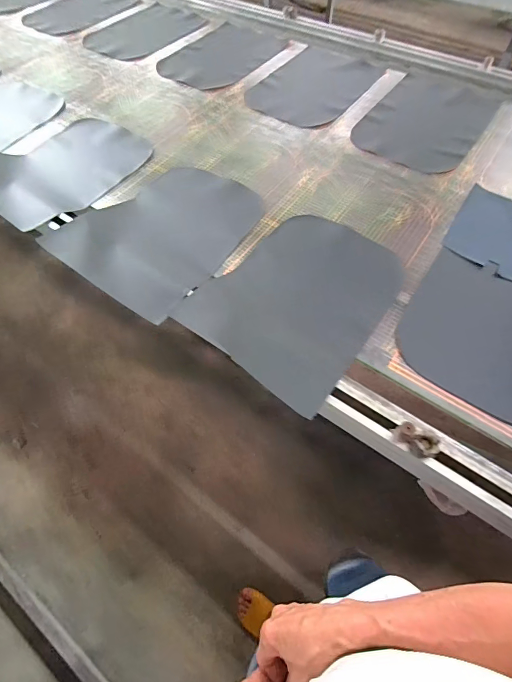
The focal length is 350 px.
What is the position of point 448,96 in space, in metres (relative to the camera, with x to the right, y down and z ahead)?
(0.591, -0.752, 1.073)

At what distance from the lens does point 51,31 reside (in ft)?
4.305

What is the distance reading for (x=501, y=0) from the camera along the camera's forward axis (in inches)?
58.49

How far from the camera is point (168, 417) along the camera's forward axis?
52.60 inches

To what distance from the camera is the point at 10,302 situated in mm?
1514

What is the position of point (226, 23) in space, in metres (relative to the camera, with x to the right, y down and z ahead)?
(-0.111, -1.208, 1.326)

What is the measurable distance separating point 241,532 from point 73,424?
0.724 m

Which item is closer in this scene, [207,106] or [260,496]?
[207,106]

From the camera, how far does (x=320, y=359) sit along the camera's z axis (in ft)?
2.106

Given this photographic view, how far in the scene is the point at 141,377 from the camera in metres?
1.370

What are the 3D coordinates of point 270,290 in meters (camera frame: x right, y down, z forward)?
(0.030, -0.105, 0.721)

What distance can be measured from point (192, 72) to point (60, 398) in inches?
49.57

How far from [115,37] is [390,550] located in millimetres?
2044

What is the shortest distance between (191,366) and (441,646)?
1163mm

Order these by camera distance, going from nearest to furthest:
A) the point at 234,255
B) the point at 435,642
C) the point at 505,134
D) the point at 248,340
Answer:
the point at 435,642, the point at 248,340, the point at 234,255, the point at 505,134

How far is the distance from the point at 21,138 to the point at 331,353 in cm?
103.9

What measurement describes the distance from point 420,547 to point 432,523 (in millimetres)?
86

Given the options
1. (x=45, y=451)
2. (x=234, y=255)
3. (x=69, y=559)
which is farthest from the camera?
(x=45, y=451)

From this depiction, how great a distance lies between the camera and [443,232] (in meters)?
0.809

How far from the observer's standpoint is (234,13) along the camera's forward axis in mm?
1359

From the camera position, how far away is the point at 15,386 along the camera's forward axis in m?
1.363

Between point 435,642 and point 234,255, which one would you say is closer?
point 435,642

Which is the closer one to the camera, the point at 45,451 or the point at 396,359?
the point at 396,359
